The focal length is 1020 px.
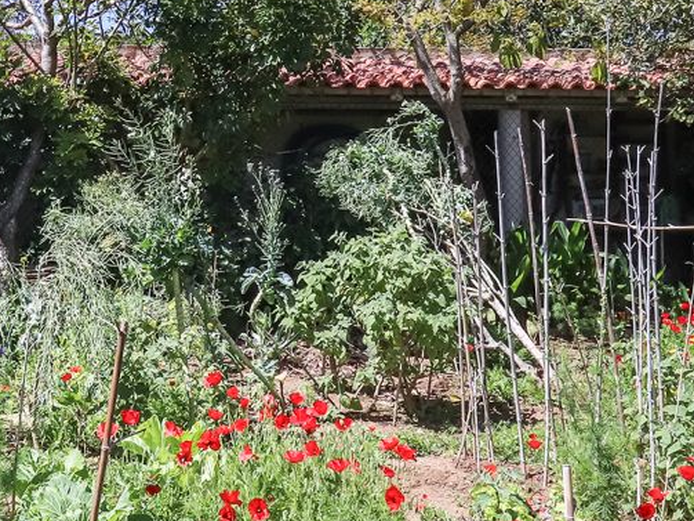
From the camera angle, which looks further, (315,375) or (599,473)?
(315,375)

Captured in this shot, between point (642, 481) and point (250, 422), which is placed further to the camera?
point (250, 422)

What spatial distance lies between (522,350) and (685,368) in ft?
6.58

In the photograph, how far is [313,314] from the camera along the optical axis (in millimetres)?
6835

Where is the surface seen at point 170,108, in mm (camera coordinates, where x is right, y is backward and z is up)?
(-1533, -8670, 1319)

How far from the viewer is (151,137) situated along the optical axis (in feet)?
26.6

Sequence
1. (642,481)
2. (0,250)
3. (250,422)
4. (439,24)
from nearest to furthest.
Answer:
(642,481), (250,422), (0,250), (439,24)

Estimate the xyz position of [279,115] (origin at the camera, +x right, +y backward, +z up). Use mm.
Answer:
(-647, -9507, 1356)

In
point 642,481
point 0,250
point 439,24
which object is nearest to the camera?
point 642,481

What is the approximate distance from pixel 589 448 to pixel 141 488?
69.9 inches

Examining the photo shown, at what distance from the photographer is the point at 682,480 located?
3.95 m

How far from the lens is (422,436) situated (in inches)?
232

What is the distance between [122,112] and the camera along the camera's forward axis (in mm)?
8919

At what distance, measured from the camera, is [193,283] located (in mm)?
7511

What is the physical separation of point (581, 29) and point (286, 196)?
142 inches

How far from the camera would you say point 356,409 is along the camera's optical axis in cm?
641

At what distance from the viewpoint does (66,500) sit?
12.2 feet

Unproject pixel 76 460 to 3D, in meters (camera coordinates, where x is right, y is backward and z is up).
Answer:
(-1.14, -4.18, -0.84)

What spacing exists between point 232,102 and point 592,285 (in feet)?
12.0

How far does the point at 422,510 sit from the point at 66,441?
2034 mm

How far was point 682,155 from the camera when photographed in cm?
1146

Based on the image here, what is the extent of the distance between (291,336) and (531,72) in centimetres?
437

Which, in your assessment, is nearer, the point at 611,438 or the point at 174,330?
the point at 611,438
